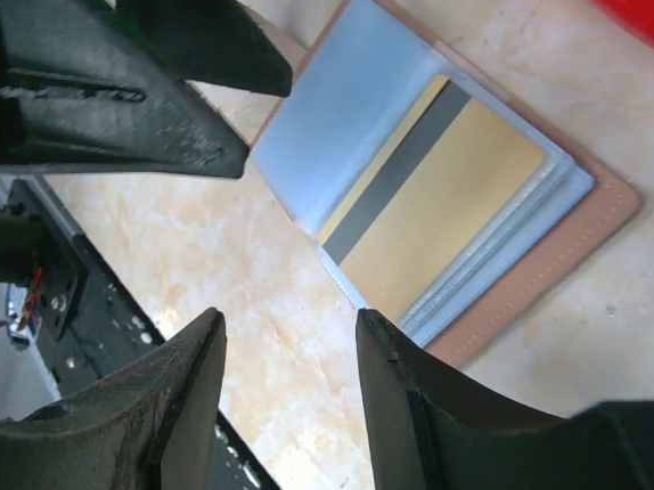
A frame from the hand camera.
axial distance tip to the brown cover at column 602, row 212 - 3 cm.
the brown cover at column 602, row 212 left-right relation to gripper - Right.
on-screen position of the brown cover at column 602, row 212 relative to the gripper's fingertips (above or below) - Above.
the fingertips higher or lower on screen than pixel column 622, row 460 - Higher.
